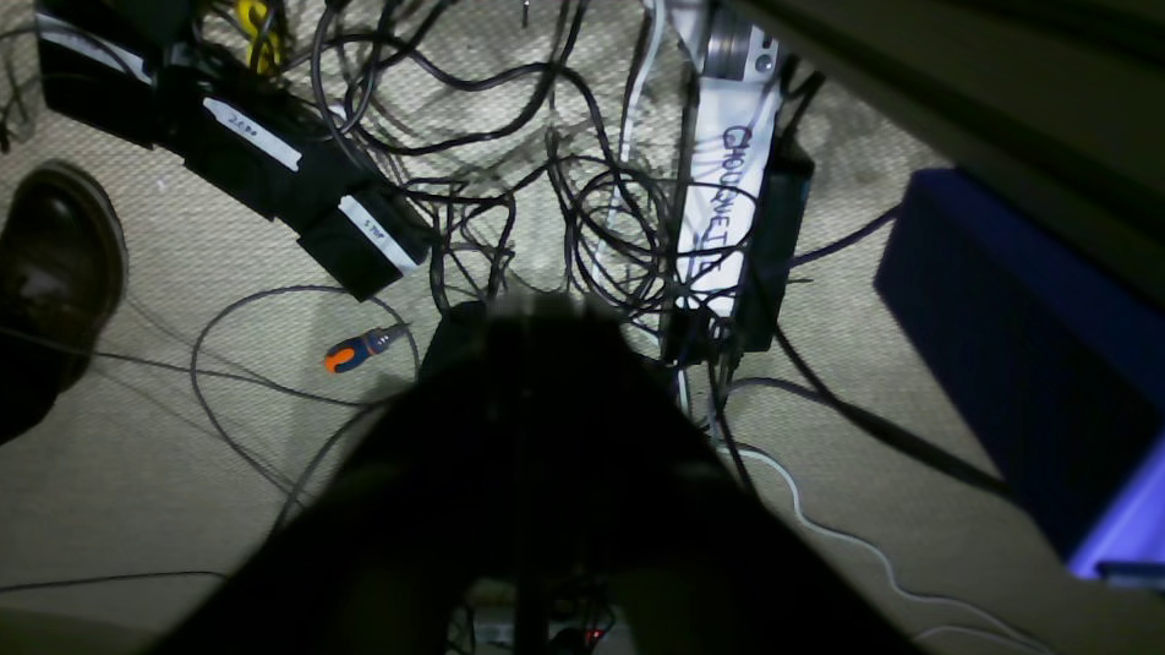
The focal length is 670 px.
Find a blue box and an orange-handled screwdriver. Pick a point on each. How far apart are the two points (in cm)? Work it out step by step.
Blue box: pixel (1042, 339), depth: about 14.5 cm
Orange-handled screwdriver: pixel (364, 350), depth: about 76.4 cm
Offset across the image: about 32.4 cm
Depth offset = 76.4 - 14.5 = 61.9 cm
Straight-line distance = sqrt(offset across the image^2 + depth offset^2) = sqrt(32.4^2 + 61.9^2) = 69.9 cm
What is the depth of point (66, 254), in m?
0.667
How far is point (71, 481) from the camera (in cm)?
92.2
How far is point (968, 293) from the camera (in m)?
0.171
